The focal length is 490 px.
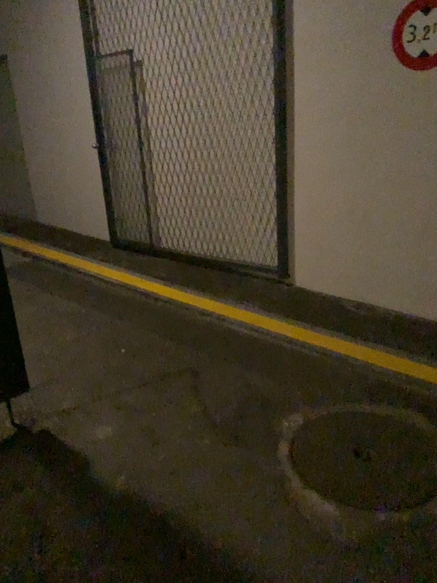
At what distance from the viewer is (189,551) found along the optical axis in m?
1.76

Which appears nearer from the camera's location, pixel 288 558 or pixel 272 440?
pixel 288 558

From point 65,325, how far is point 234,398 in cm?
164

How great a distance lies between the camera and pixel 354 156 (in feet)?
10.9

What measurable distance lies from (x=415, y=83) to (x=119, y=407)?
253 cm

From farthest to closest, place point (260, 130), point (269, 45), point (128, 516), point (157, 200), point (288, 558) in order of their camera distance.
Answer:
point (157, 200), point (260, 130), point (269, 45), point (128, 516), point (288, 558)

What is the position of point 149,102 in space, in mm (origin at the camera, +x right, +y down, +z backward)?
(-641, -1769, -4574)

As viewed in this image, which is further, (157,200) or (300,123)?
(157,200)

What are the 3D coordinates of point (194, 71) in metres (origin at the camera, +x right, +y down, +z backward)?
(-0.20, -1.85, -4.11)

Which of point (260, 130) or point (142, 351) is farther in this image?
point (260, 130)

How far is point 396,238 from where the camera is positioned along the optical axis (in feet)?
10.8

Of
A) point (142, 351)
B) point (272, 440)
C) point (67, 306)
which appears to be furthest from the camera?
point (67, 306)

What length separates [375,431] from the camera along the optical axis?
7.66ft

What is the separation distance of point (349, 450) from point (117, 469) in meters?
1.04

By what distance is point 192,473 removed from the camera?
2136mm

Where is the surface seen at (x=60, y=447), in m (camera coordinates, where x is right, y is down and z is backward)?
(-0.75, 0.74, -2.35)

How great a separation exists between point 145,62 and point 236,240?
1.86m

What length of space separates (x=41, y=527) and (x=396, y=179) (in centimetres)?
275

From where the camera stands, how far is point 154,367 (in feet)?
9.92

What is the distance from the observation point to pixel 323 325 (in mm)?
3356

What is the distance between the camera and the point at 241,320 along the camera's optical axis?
3.52 m

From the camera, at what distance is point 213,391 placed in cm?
275

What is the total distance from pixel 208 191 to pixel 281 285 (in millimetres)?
1101
